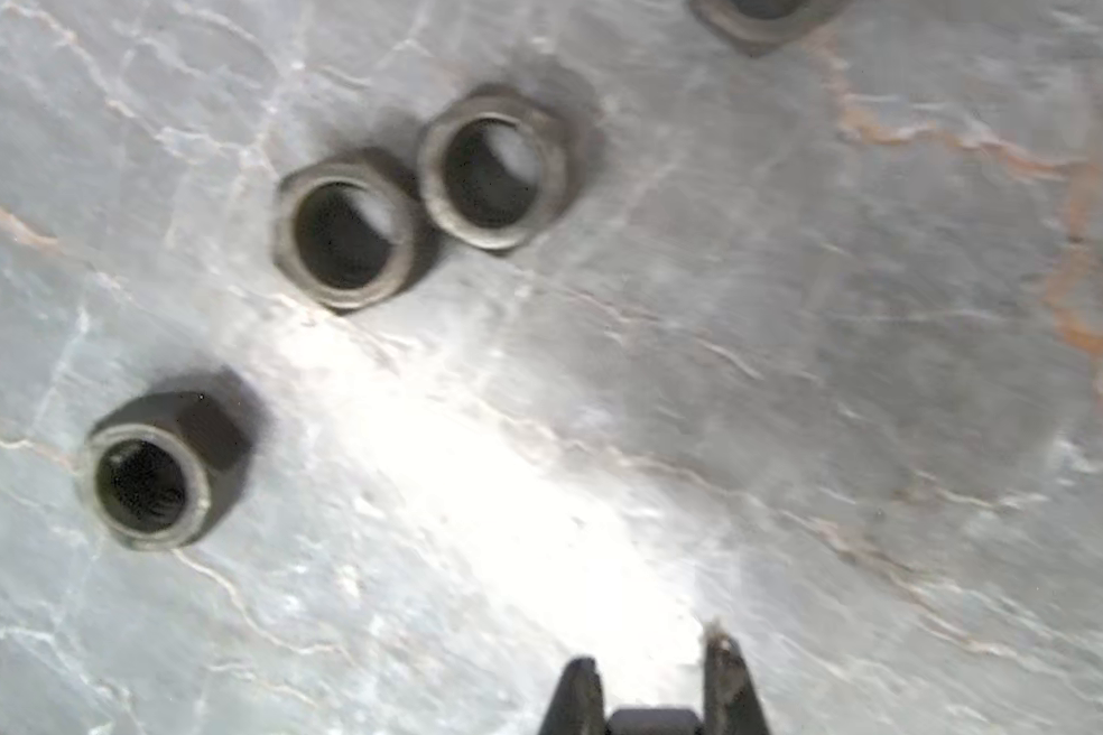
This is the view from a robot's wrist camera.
### distance camera the dark nut at pixel <491, 203>
A: 6 cm B: 12 cm C: 3 cm
B: 12 cm

### How much distance separates the camera from the black nut at pixel <163, 464>?
A: 12 cm B: 20 cm C: 8 cm
A: 12 cm

### Tell me if the dark nut at pixel <491, 203> is wider than 1.2 cm.
A: Yes B: No
A: Yes

### So how far is the dark nut at pixel <491, 203> from the black nut at pixel <163, 464>?
A: 7 cm B: 12 cm C: 21 cm
A: 7 cm

